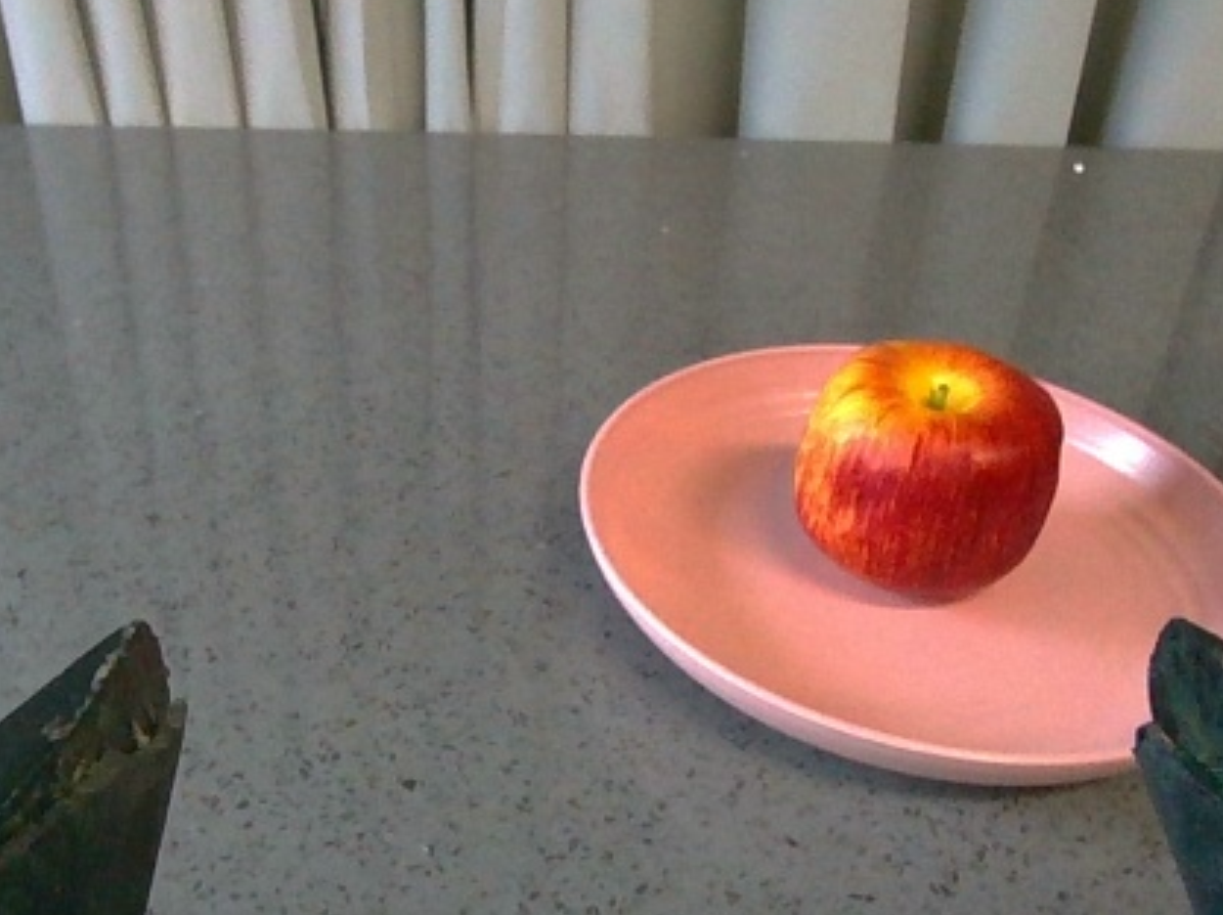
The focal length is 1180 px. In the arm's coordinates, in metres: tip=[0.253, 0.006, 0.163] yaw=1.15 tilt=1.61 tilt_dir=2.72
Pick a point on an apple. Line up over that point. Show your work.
Apple: at (928, 461)
Where the gripper would land: below the image
Error right in the image ≈ 0.098 m
Error up in the image ≈ 0.178 m
Image right, in the arm's axes = (cos(yaw), sin(yaw)) = (cos(1.15), sin(1.15)) = (0.408, 0.913)
Image up, in the arm's axes = (-sin(yaw), cos(yaw)) = (-0.913, 0.408)
Move = error right × image right + error up × image up = 0.098 × (0.408, 0.913) + 0.178 × (-0.913, 0.408) = (-0.123, 0.162) m
Target = tip + move = (0.253, 0.006) + (-0.123, 0.162) = (0.130, 0.168) m
Length of the move = √((-0.123)² + 0.162²) = 0.203 m
Already lined up (within 0.02 m)? 0.203 ≥ 0.02, so no
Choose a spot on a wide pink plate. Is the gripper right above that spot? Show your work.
Wide pink plate: at (1013, 684)
Where the gripper would land: below the image
Error right in the image ≈ 0.126 m
Error up in the image ≈ 0.157 m
Image right, in the arm's axes = (cos(yaw), sin(yaw)) = (cos(1.15), sin(1.15)) = (0.408, 0.913)
Image up, in the arm's axes = (-sin(yaw), cos(yaw)) = (-0.913, 0.408)
Move = error right × image right + error up × image up = 0.126 × (0.408, 0.913) + 0.157 × (-0.913, 0.408) = (-0.092, 0.179) m
Target = tip + move = (0.253, 0.006) + (-0.092, 0.179) = (0.161, 0.185) m
Length of the move = √((-0.092)² + 0.179²) = 0.201 m
Lined up (within 0.02 m)? 0.201 ≥ 0.02, so no
